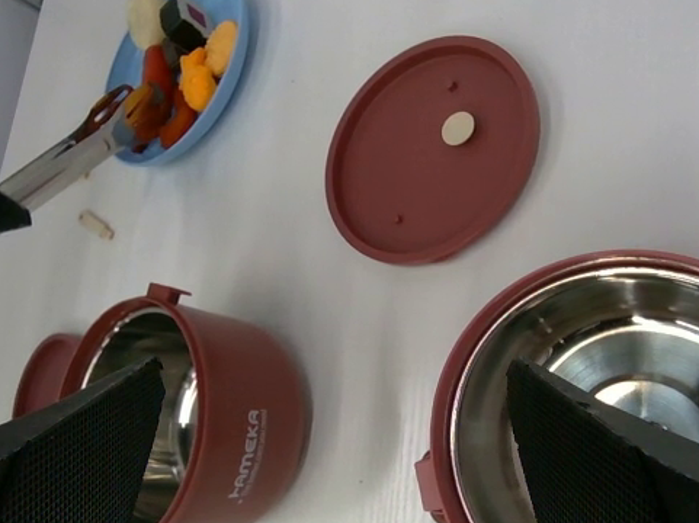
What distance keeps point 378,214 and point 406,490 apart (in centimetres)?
16.8

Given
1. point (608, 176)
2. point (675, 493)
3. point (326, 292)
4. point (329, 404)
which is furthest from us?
point (326, 292)

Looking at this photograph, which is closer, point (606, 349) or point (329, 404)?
point (606, 349)

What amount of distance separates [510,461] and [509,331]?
0.204ft

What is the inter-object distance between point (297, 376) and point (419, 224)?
12.5 cm

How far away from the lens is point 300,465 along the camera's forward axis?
357 mm

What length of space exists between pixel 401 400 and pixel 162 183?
325 mm

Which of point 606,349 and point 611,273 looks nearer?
point 611,273

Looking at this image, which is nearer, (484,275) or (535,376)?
(535,376)

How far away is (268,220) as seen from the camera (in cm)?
43.3

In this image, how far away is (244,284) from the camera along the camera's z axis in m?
0.430

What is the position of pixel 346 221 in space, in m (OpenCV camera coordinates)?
(-0.002, -0.026, 0.378)

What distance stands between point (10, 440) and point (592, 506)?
0.323 ft

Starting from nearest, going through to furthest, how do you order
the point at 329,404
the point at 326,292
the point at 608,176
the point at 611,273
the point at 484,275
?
the point at 611,273
the point at 608,176
the point at 484,275
the point at 329,404
the point at 326,292

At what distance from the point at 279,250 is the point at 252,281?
3.2 centimetres

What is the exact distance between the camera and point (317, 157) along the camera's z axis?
418 mm

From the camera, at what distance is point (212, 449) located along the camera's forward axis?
0.286m

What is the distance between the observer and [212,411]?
0.943ft

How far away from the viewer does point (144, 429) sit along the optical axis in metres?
0.133

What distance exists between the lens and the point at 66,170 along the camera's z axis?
17.80 inches

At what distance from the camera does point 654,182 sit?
0.913 feet

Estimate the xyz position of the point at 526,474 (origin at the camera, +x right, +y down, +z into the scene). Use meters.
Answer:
(0.042, 0.050, 0.132)

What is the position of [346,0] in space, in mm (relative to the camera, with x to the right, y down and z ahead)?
(-2, -200, 446)
